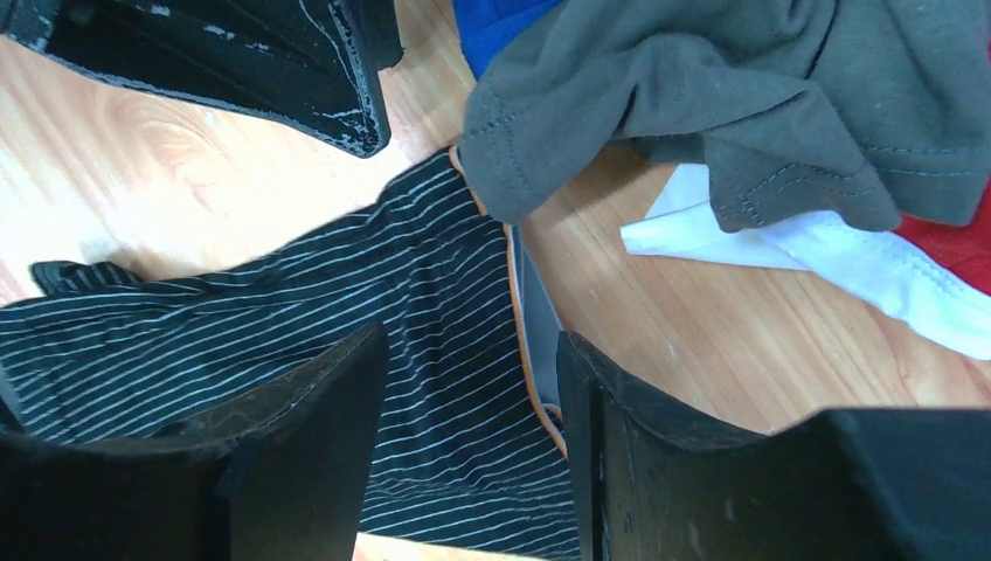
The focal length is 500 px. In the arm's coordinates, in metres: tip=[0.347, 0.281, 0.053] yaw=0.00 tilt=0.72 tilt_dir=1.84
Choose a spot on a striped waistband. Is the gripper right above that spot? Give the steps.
Striped waistband: pixel (351, 304)
Going straight down, the gripper lands at: (478, 330)
Gap right in the image ≈ -0.057 m
Gap up in the image ≈ 0.000 m
Image right, in the arm's axes = (cos(yaw), sin(yaw)) = (cos(0.00), sin(0.00)) = (1.000, 0.000)
Image up, in the arm's axes = (-sin(yaw), cos(yaw)) = (0.000, 1.000)
Move = gap right * image right + gap up * image up = -0.057 * (1.000, 0.000) + 0.000 * (0.000, 1.000) = (-0.057, 0.000) m
Goal = tip + move = (0.347, 0.281) + (-0.057, 0.000) = (0.290, 0.281) m
Distance to move = sqrt((-0.057)^2 + 0.000^2) = 0.057 m
Lined up (within 0.02 m)? 0.057 >= 0.02, so no
